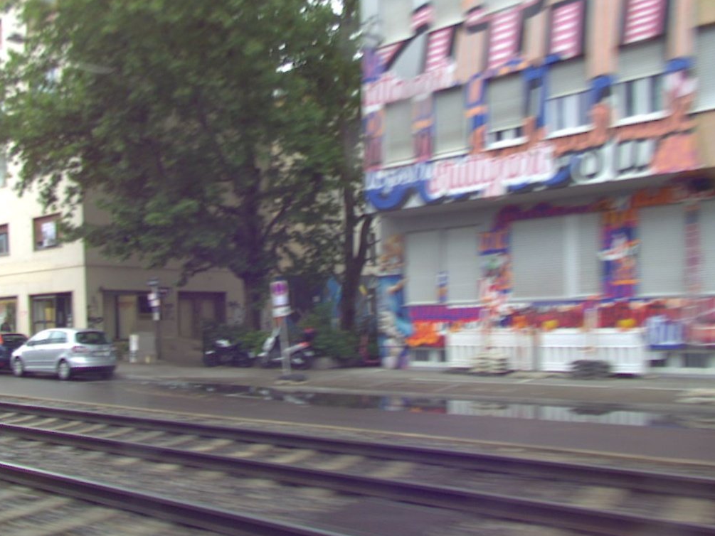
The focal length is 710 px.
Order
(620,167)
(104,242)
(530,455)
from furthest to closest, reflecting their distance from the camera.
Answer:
(104,242)
(620,167)
(530,455)

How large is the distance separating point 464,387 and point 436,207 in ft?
15.5

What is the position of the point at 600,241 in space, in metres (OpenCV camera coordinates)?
(5.65, -0.56, 18.08)

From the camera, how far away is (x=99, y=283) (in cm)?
2932

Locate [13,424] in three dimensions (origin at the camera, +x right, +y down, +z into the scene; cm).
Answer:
(-583, 258, 1121)

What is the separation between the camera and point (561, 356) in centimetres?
1763

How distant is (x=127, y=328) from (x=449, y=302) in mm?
17198

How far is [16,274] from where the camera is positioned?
103 ft

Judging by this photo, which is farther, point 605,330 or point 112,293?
point 112,293

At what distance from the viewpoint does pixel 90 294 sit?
1137 inches

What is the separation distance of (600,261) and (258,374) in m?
10.5

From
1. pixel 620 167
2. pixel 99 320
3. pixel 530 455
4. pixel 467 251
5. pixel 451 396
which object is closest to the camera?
pixel 530 455

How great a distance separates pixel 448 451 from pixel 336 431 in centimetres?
277

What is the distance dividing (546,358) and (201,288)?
820 inches

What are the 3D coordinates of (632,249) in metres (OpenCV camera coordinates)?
(6.18, -0.37, 17.54)

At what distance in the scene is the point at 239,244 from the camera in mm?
27069

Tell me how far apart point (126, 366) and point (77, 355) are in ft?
23.9

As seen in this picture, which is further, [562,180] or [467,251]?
[467,251]

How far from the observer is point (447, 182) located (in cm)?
1885

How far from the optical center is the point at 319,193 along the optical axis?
78.7 feet

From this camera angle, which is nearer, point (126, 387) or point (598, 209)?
point (598, 209)

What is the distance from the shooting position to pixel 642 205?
17.5 m

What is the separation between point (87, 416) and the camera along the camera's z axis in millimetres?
11748
